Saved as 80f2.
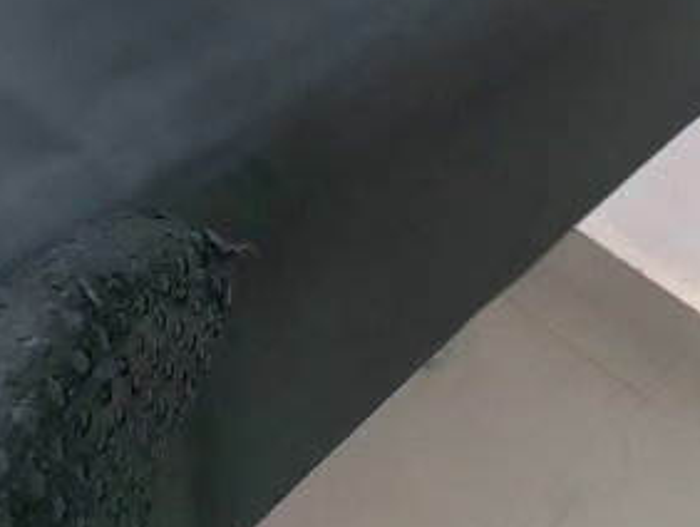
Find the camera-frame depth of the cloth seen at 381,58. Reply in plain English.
Close to 185 millimetres.
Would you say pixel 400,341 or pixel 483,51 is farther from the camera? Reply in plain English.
Pixel 400,341 lies farther out.
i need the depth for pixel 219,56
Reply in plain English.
That's 174 millimetres.
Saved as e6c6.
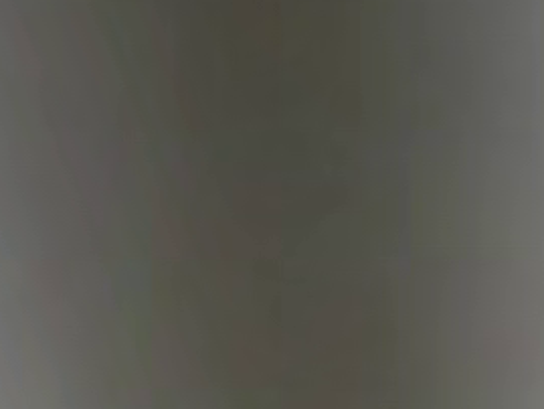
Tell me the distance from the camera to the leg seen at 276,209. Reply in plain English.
Around 49 millimetres.
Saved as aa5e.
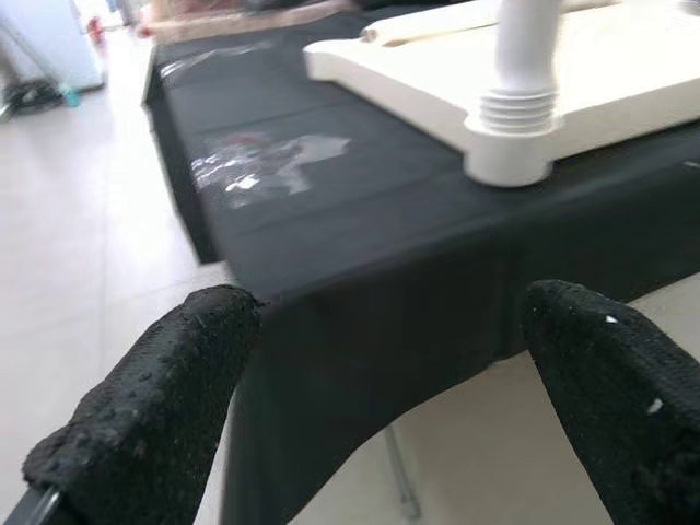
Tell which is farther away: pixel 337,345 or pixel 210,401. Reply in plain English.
Pixel 337,345 is further away.
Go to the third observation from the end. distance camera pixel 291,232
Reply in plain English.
Its depth is about 179 millimetres.
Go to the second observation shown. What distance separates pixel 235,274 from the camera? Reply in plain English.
That's 51 millimetres.
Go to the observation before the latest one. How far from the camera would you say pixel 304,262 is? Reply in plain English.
51 millimetres from the camera.
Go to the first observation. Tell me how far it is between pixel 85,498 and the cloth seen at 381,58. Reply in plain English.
approx 125 millimetres
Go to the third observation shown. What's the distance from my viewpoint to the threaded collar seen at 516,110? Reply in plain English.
It's roughly 269 millimetres from the lens.
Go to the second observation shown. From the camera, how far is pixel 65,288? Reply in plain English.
52 millimetres or so.
